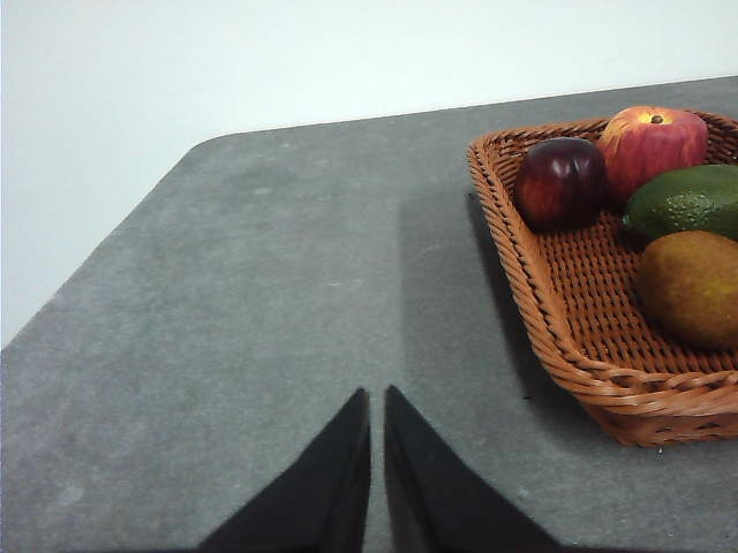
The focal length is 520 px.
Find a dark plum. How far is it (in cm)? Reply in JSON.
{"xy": [562, 181], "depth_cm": 34.7}
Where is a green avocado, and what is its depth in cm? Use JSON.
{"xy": [688, 202], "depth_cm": 30.9}
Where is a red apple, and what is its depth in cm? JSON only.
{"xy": [655, 144], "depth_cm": 34.3}
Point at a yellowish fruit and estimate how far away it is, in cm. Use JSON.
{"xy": [692, 288], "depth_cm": 25.3}
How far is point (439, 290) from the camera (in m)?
0.35
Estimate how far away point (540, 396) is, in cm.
26.7
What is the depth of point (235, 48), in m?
0.67
